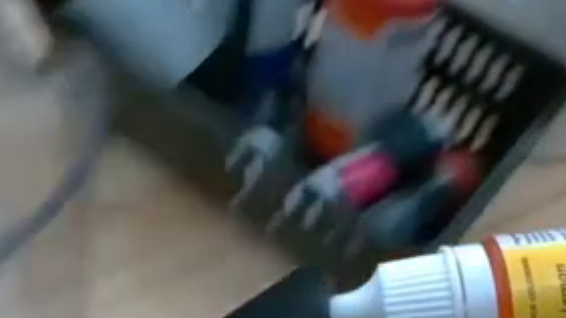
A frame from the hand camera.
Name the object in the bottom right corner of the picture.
It is a small tube or bottle with a white ridged cap and a yellow and orange label.
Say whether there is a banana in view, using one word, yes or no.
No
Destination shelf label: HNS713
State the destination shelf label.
HNS713
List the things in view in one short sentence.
There is a dark slotted basket holding several blurry containers, a white-capped tube with a yellow label, a black gripper tip and a light wooden surface.
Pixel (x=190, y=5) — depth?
213 mm.
